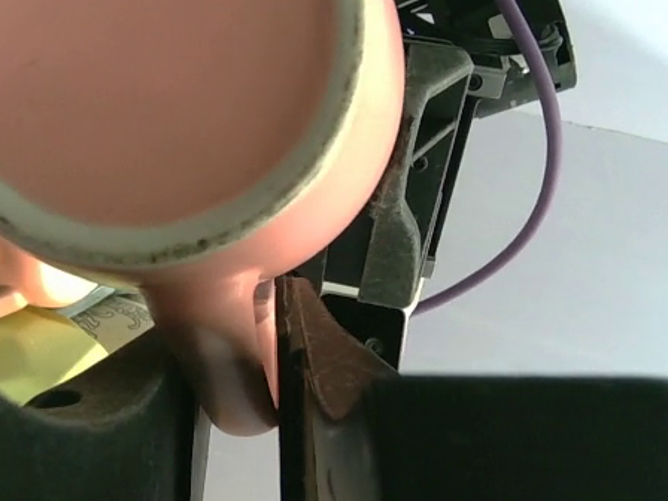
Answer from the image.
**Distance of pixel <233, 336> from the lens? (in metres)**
The camera is 0.090 metres from pixel <233, 336>.

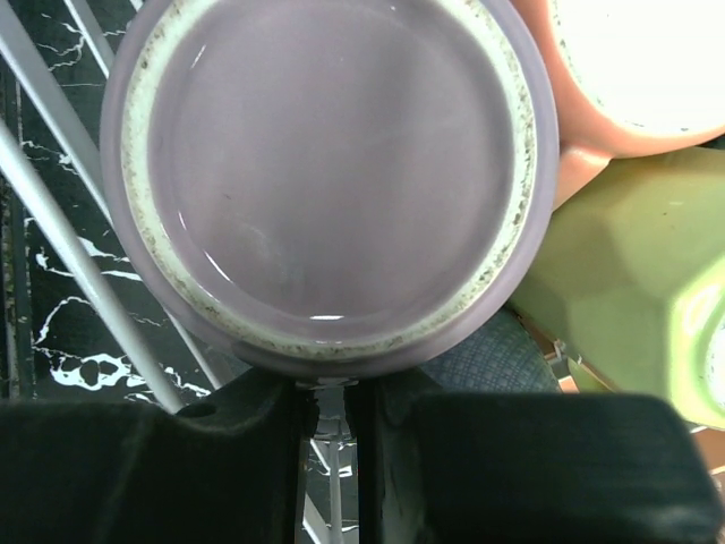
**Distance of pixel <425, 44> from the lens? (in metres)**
The camera is 0.074 metres from pixel <425, 44>.

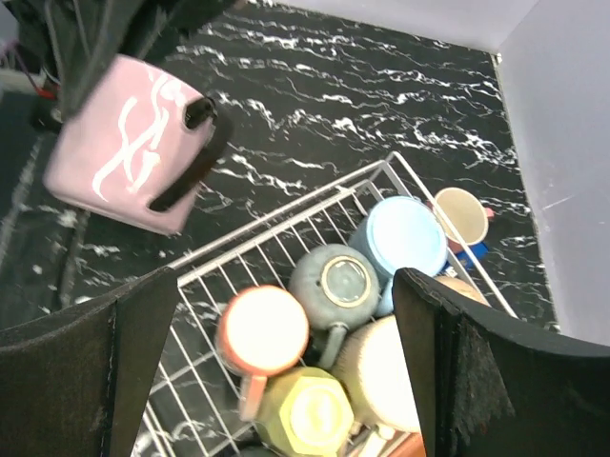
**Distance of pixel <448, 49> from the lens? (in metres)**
The camera is 0.773 metres from pixel <448, 49>.

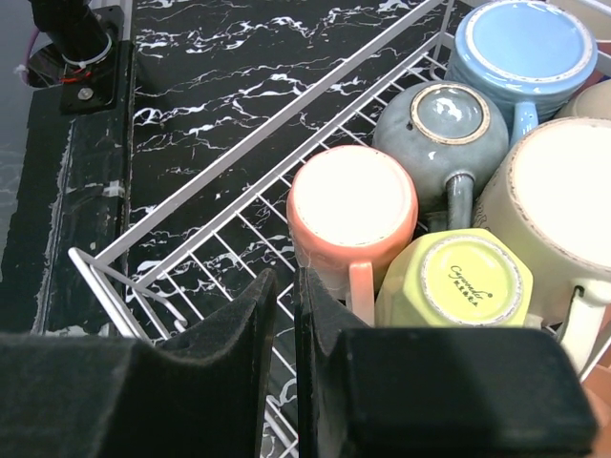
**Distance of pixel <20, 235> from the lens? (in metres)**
The camera is 0.396 metres from pixel <20, 235>.

